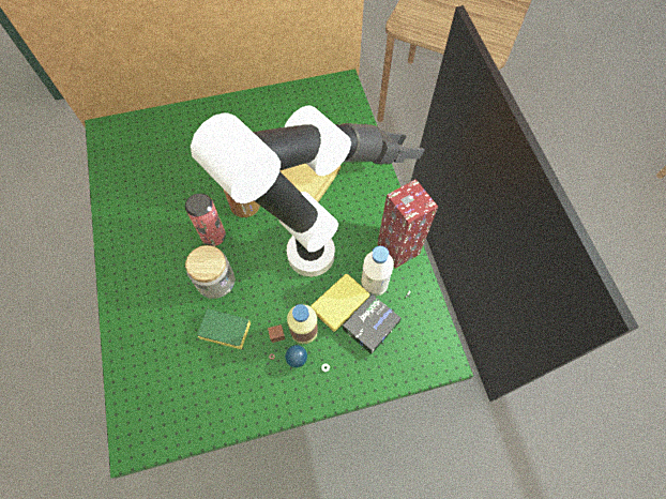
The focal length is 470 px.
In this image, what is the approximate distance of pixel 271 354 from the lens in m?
0.922

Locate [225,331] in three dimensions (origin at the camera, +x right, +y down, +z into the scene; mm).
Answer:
(-210, 161, 923)

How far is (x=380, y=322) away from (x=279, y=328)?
7.79 inches

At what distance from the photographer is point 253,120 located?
1.191 metres

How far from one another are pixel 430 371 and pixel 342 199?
427mm

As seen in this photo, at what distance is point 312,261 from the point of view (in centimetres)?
97.9

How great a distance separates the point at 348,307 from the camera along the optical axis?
0.939m

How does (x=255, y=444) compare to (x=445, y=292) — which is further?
(x=445, y=292)

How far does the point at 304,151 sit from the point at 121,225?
56.0 cm

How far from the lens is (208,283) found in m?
0.910

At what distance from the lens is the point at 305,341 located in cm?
91.9

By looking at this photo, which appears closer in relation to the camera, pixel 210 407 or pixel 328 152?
pixel 328 152

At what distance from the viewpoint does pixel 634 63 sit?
226.0 cm

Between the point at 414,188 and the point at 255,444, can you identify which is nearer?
the point at 414,188

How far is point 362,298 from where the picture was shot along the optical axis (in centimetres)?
94.9

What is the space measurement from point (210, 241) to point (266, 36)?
19.48 inches

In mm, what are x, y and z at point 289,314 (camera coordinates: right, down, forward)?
(-80, 121, 875)
